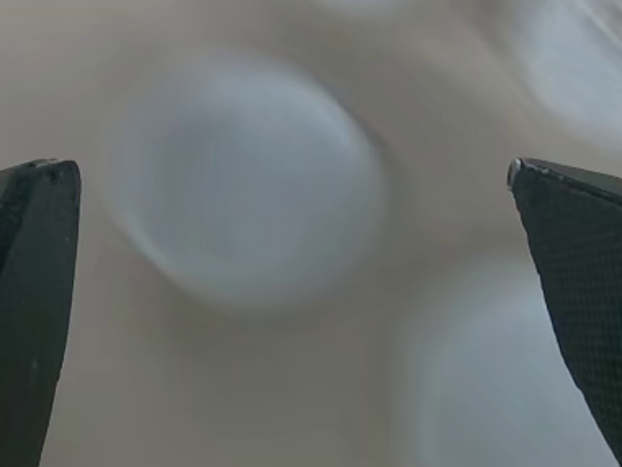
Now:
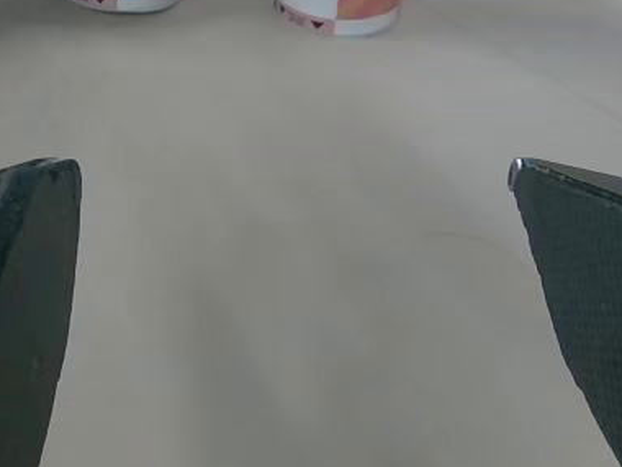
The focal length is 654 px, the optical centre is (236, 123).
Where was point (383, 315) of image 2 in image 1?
out of view
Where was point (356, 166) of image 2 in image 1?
out of view
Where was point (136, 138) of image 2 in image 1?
out of view
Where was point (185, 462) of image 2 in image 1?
out of view
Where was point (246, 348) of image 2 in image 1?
out of view
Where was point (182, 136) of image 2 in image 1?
out of view
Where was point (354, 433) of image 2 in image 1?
out of view
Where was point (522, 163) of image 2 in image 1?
on the gripper
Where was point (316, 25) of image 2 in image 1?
out of view
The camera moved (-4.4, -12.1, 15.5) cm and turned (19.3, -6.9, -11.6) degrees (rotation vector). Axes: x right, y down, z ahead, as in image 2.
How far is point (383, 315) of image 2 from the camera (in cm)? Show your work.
In image 1: out of view, so can't triangulate
Depth ≈ 18.5 cm
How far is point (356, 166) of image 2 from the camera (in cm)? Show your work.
In image 1: out of view, so can't triangulate
Depth ≈ 24.0 cm
